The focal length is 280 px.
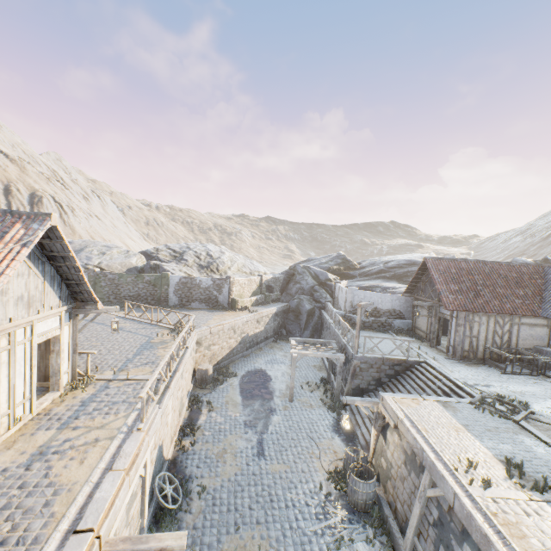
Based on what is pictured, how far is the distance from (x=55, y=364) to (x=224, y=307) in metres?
17.2

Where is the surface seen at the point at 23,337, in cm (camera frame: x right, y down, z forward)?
(-718, 176, 786)

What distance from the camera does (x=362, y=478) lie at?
10391mm

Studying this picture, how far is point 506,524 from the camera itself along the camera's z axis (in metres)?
5.81

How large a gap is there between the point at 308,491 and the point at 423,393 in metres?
7.33

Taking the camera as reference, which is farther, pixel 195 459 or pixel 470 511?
pixel 195 459

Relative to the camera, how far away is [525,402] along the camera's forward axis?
1105 centimetres

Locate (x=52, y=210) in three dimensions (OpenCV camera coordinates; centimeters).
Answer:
(-3791, -1103, 4675)

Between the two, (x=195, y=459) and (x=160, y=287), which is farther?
(x=160, y=287)

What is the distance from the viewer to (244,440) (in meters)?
12.9

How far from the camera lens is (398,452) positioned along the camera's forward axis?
9.64 metres

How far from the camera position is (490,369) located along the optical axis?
49.2 ft

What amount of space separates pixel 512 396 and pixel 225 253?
33.2m

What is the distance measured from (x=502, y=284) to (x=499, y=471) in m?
13.8

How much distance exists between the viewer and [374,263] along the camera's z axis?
3994cm

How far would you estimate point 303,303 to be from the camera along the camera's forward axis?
98.9 feet

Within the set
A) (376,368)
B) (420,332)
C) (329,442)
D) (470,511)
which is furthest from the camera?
(420,332)

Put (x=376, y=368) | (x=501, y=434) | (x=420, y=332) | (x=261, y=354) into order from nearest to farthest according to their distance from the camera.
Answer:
(x=501, y=434)
(x=376, y=368)
(x=420, y=332)
(x=261, y=354)

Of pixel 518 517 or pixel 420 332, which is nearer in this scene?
pixel 518 517

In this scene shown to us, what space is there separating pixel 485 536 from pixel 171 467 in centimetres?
1025

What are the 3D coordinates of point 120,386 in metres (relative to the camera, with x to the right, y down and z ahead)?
(-5.91, 4.24, 10.48)

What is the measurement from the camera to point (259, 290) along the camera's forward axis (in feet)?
105

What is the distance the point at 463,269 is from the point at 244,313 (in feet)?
56.4
